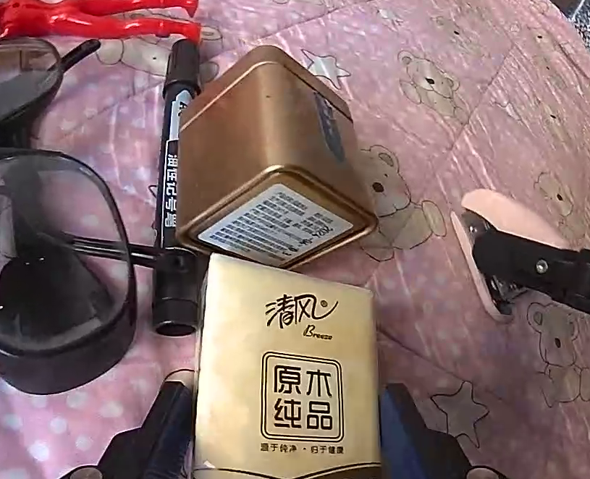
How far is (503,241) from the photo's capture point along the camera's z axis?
174 millimetres

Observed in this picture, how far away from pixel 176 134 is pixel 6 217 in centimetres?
6.7

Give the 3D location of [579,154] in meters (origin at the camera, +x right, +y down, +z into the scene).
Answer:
(0.275, -0.088, 0.362)

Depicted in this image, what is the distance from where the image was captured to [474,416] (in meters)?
0.16

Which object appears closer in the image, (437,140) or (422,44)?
(437,140)

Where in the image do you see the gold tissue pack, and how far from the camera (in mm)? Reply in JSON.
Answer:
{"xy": [287, 402], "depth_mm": 109}

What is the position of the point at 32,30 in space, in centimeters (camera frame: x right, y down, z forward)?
(-12.0, -10.0, 16.4)

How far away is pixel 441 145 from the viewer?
24.6 cm

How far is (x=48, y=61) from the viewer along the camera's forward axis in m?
0.16

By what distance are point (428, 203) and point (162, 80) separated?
0.454 feet

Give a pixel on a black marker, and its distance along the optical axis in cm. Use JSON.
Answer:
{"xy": [171, 178], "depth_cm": 14.5}

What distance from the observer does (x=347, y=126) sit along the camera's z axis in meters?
0.15

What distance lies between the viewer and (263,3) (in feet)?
0.82

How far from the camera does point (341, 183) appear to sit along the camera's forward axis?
0.12m

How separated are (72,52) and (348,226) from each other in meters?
0.13

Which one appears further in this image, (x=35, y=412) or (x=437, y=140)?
(x=437, y=140)

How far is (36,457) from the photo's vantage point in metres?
0.10

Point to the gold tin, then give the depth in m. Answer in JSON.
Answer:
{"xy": [273, 163], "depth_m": 0.110}

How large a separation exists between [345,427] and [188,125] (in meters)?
0.11

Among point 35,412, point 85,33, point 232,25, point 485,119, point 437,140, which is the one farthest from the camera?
point 485,119
